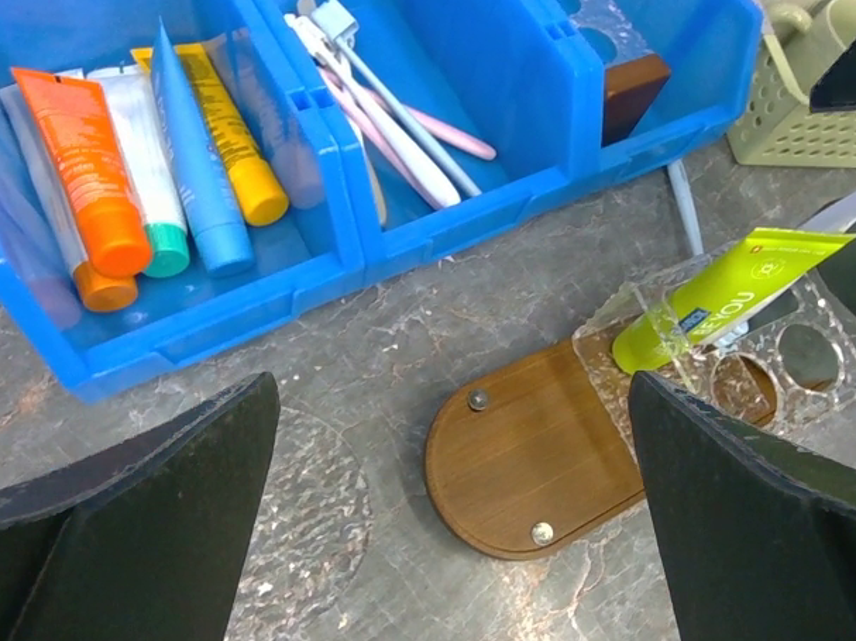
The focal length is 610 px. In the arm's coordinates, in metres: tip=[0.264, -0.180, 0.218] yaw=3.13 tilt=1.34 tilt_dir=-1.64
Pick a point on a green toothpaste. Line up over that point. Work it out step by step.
Green toothpaste: at (728, 289)
Going straight down, the gripper lands at: (380, 507)
Offset right in the picture ~ 0.134 m
Offset up in the picture ~ 0.074 m
Picture right, in the arm's axes = (cos(yaw), sin(yaw)) = (cos(3.13), sin(3.13)) = (-1.000, 0.012)
Picture up, in the arm's axes = (-sin(yaw), cos(yaw)) = (-0.012, -1.000)
Move = offset right * picture right + offset up * picture up = 0.134 * (-1.000, 0.012) + 0.074 * (-0.012, -1.000) = (-0.135, -0.072) m
Goal = tip + move = (0.264, -0.180) + (-0.135, -0.072) = (0.129, -0.252) m
Distance to move = sqrt((-0.135)**2 + (-0.072)**2) = 0.153 m
Lined up before the move (within 0.02 m)? 0.153 >= 0.02, so no
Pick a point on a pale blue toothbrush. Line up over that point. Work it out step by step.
Pale blue toothbrush: at (686, 212)
Going straight down, the gripper lands at: (380, 507)
Offset right in the picture ~ 0.212 m
Offset up in the picture ~ 0.208 m
Picture right, in the arm's axes = (cos(yaw), sin(yaw)) = (cos(3.13), sin(3.13)) = (-1.000, 0.012)
Picture up, in the arm's axes = (-sin(yaw), cos(yaw)) = (-0.012, -1.000)
Move = offset right * picture right + offset up * picture up = 0.212 * (-1.000, 0.012) + 0.208 * (-0.012, -1.000) = (-0.214, -0.205) m
Goal = tip + move = (0.264, -0.180) + (-0.214, -0.205) = (0.050, -0.385) m
Distance to move = sqrt((-0.214)**2 + (-0.205)**2) = 0.296 m
Lined up before the move (within 0.02 m)? 0.296 >= 0.02, so no
